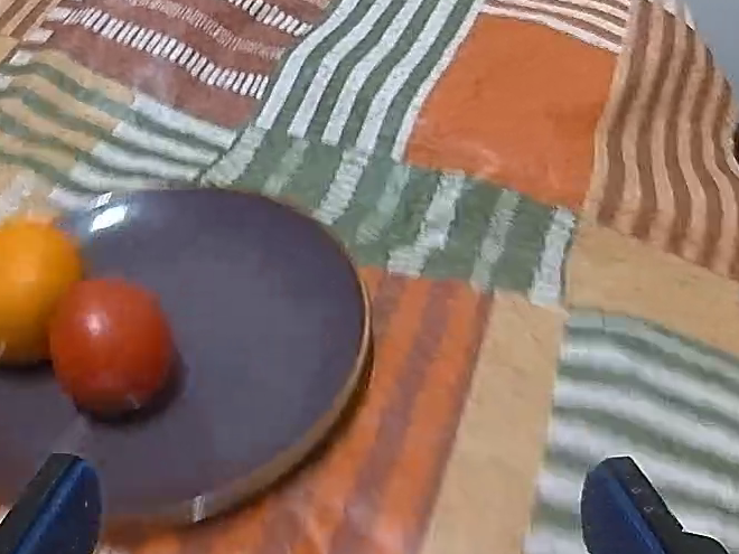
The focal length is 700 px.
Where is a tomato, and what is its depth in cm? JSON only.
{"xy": [111, 331], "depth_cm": 24.6}
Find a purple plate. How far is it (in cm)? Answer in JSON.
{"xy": [267, 307], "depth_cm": 30.0}
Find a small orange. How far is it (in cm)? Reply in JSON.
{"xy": [18, 271], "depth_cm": 26.5}
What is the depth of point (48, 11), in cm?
47.2
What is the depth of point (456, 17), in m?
0.496
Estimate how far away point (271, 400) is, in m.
0.262
